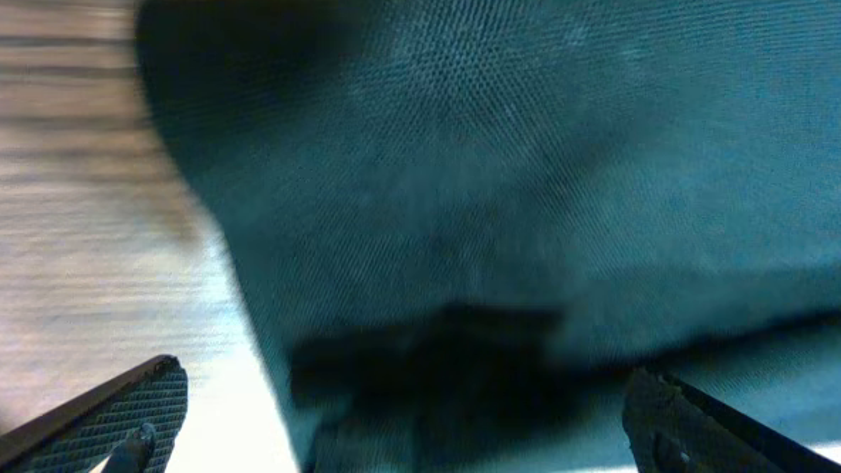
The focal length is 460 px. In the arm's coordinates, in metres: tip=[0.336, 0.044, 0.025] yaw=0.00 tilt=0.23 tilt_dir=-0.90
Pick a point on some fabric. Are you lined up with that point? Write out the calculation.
Fabric: at (517, 161)
Where the gripper would land: (386, 275)
Gap right in the picture ≈ 0.031 m
Gap up in the picture ≈ 0.032 m
Picture right, in the arm's axes = (cos(yaw), sin(yaw)) = (cos(0.00), sin(0.00)) = (1.000, 0.000)
Picture up, in the arm's axes = (-sin(yaw), cos(yaw)) = (0.000, 1.000)
Move = gap right · picture right + gap up · picture up = 0.031 · (1.000, 0.000) + 0.032 · (0.000, 1.000) = (0.031, 0.032) m
New position = tip + move = (0.336, 0.044) + (0.031, 0.032) = (0.367, 0.076) m
Length of the move = √(0.031² + 0.032²) = 0.045 m
Lined up (within 0.02 m)? 0.045 ≥ 0.02, so no
